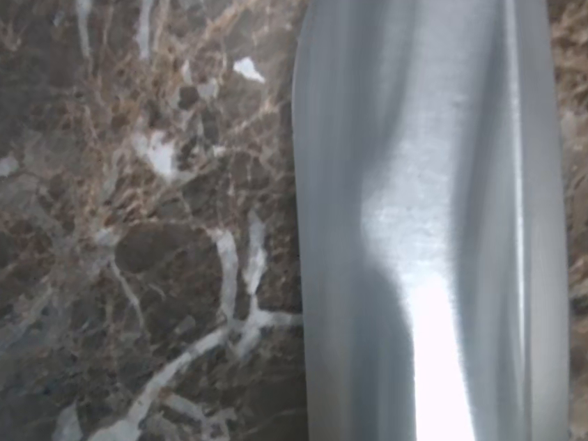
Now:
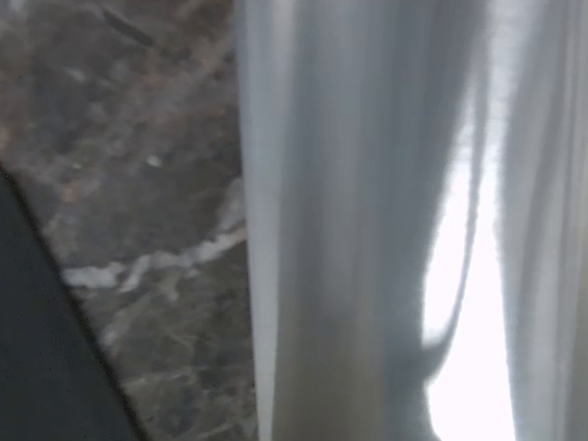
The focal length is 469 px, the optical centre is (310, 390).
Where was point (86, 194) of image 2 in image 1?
out of view
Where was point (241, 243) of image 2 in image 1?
out of view
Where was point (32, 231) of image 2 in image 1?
out of view
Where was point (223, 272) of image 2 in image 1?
out of view
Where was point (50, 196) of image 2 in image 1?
out of view
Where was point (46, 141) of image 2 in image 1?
out of view
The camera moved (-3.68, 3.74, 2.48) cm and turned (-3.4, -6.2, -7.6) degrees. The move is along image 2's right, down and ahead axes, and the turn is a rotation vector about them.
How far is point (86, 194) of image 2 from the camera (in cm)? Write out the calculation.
Same point in image 1: out of view, so can't triangulate
Depth ≈ 12.5 cm
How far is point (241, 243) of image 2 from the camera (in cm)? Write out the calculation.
Same point in image 1: out of view, so can't triangulate
Depth ≈ 11.7 cm
